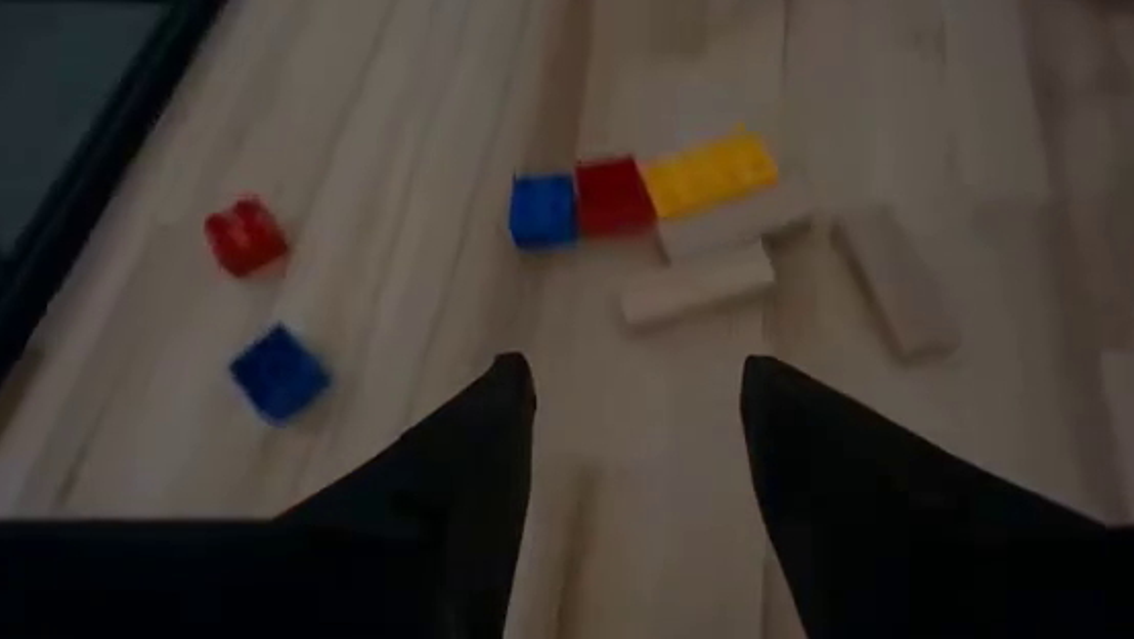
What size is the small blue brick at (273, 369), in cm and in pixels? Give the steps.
Real size: about 3.7 cm
Endpoints: (252, 346), (306, 405)
Size in pixels = sqrt((306 - 252)^2 + (405 - 346)^2) = 80 px
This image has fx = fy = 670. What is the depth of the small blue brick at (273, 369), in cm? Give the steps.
Distance = focal length * real size / size in pixels = 670 * 3.7 / 80 = 31.0 cm
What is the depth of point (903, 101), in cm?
36.5
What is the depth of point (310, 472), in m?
0.301
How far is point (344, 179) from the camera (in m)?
0.380
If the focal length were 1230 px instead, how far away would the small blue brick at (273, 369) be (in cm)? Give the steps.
Distance = focal length * real size / size in pixels = 1230 * 3.7 / 80 = 56.9 cm
